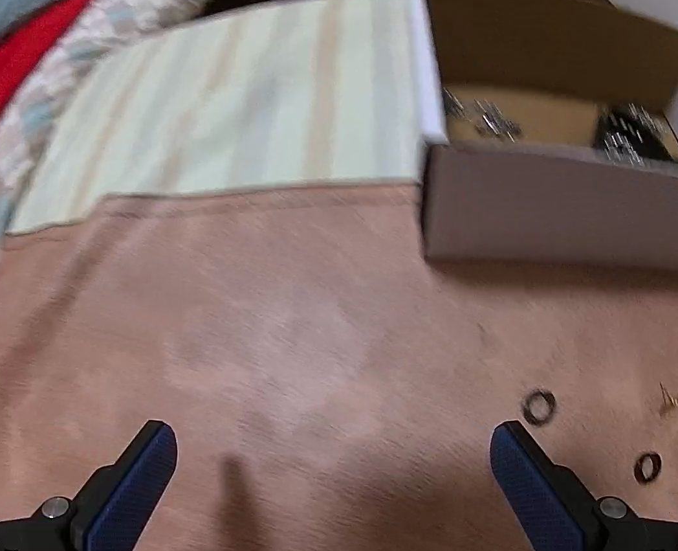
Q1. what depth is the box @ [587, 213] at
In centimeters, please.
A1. 11.5 centimeters.

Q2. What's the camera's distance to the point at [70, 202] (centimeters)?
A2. 21.2 centimeters.

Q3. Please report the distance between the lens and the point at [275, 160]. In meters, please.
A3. 0.195 meters.

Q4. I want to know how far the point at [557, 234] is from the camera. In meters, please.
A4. 0.130 meters.

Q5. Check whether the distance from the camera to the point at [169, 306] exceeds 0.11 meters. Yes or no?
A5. Yes.

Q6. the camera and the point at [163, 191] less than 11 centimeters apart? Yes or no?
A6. No.

